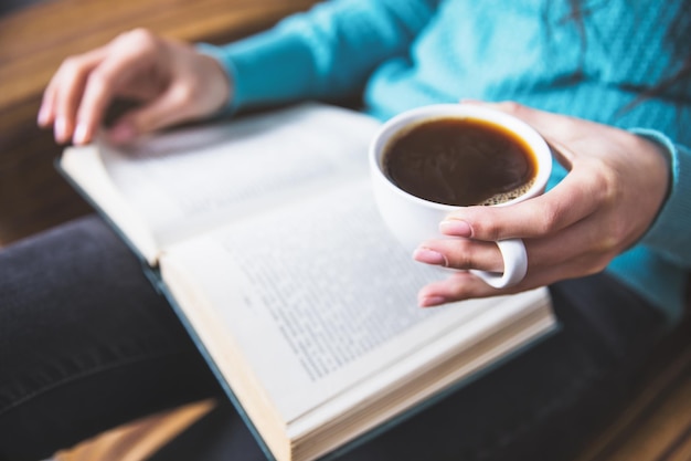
**Question:** distance camera the white ceramic cup
**Answer:** The camera's distance to the white ceramic cup comes out to 436 millimeters.

**Question:** Does the white ceramic cup fit in 70 millimeters of space side to side? Answer yes or no.
**Answer:** no

